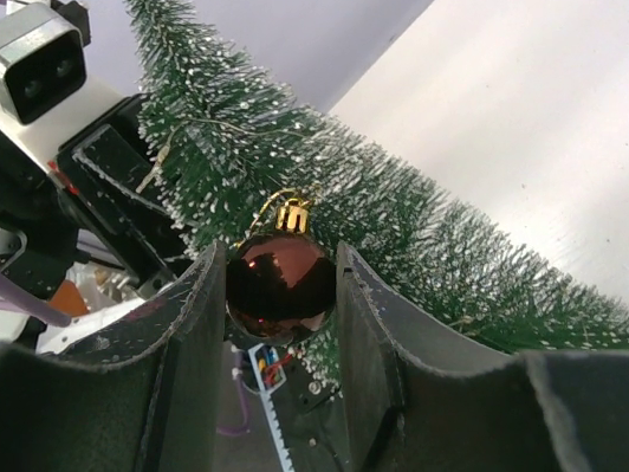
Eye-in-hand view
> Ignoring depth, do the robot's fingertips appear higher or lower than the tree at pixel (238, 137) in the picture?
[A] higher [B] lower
[B]
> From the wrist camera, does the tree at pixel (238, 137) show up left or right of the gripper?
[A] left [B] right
[A]
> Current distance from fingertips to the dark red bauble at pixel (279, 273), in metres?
0.011 m
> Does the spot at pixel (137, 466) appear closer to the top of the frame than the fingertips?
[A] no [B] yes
[A]
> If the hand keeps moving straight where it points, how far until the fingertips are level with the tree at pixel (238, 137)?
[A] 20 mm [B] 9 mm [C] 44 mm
[C]
